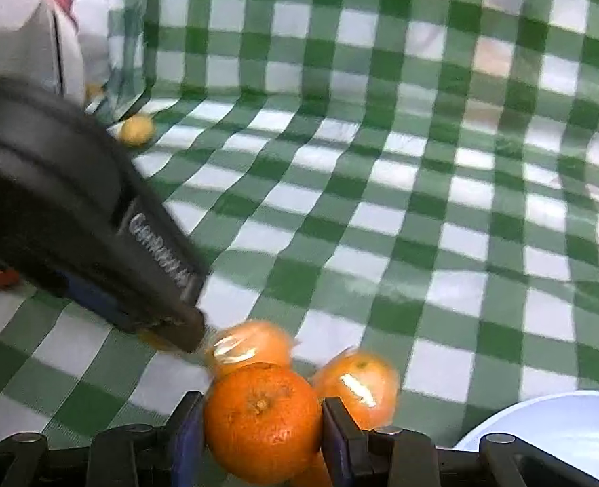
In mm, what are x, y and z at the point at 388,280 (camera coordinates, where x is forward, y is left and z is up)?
(292, -52, -21)

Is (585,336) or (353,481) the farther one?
(585,336)

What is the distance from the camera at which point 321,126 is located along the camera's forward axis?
1.475 ft

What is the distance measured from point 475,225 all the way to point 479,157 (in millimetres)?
98

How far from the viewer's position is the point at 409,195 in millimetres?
367

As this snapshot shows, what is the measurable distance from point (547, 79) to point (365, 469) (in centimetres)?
40.8

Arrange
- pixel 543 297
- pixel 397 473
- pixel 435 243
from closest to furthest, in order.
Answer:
1. pixel 397 473
2. pixel 543 297
3. pixel 435 243

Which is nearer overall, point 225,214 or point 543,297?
point 543,297

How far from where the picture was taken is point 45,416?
0.205 m

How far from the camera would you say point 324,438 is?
124 millimetres

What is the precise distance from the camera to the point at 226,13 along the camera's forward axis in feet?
1.457

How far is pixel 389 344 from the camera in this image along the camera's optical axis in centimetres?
25.8

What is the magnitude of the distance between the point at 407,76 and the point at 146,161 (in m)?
0.236

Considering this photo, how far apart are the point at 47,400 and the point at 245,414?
0.464 ft

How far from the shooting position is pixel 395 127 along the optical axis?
0.448 m

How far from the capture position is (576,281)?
301 mm

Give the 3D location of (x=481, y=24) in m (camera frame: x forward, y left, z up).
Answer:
(0.389, -0.158, 0.189)

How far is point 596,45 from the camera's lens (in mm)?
362

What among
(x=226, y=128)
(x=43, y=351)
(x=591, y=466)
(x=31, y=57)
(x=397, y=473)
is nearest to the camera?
(x=397, y=473)

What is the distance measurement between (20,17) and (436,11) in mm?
342

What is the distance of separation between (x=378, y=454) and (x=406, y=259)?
22.2 cm

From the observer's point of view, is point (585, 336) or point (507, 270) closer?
point (585, 336)

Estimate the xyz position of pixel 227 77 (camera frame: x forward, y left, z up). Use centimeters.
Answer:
(47.4, 6.8, 16.2)
